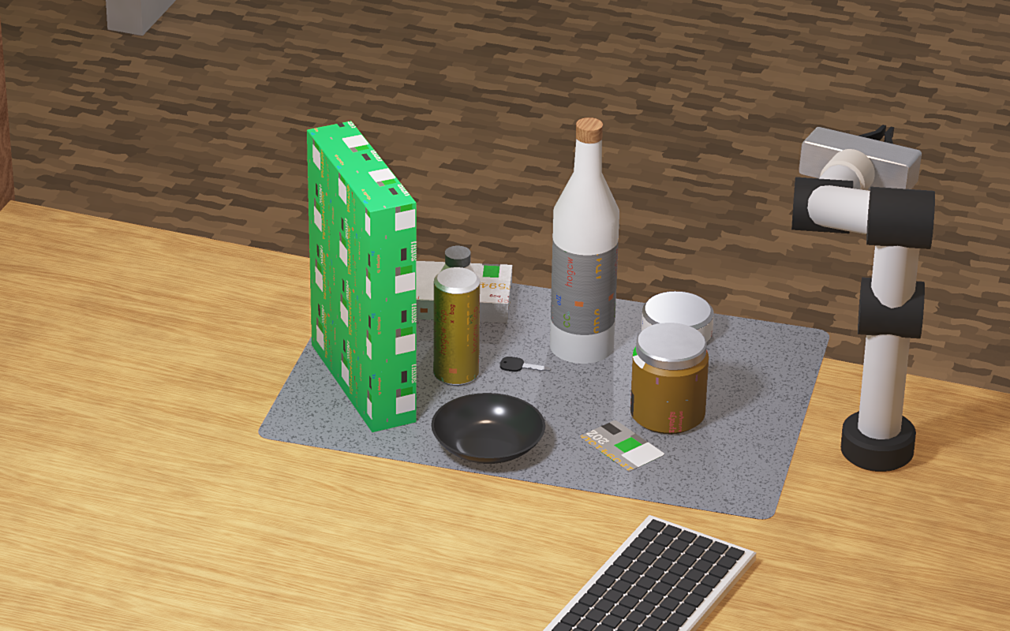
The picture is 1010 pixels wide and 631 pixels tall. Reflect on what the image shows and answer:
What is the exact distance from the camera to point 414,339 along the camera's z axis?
3515mm

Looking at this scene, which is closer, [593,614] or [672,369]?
[593,614]

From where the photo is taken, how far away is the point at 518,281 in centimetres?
559.0

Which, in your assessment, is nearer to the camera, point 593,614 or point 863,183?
point 593,614

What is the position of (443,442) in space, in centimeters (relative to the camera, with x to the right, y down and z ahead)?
(-6.9, 14.2, 349.5)

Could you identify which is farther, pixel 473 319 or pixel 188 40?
pixel 188 40

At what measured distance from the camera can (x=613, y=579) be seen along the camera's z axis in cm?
331.2

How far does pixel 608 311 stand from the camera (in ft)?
12.013

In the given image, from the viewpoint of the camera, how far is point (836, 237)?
5.736 metres

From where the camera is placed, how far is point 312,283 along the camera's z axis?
365.1 cm

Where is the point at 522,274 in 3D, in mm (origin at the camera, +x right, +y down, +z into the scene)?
(32, -73, 5611)

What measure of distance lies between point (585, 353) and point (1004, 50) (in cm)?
289.3

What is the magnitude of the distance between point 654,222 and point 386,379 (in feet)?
7.515

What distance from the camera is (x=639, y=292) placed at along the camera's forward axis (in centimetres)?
556.8

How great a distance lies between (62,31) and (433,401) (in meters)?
2.947

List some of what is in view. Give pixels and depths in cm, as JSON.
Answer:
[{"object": "can", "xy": [456, 326], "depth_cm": 359.2}, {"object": "key", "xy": [518, 365], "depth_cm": 367.4}]

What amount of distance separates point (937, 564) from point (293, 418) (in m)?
0.753

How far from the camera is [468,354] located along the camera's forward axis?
3.618m
